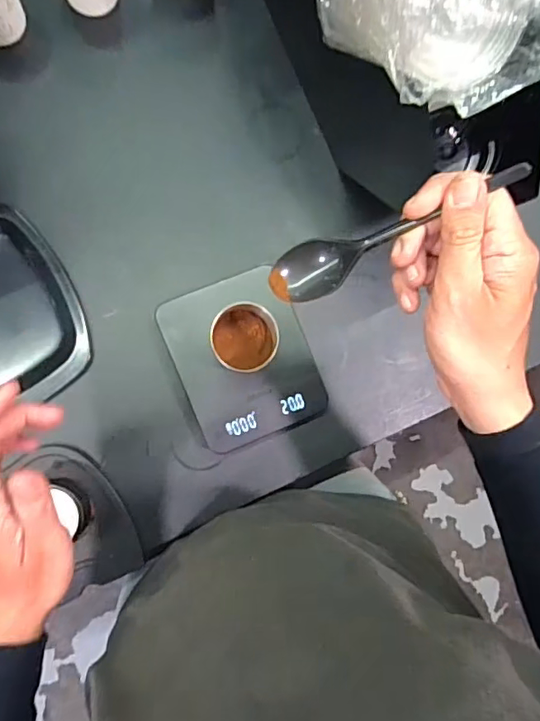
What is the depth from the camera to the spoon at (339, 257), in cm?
30.4
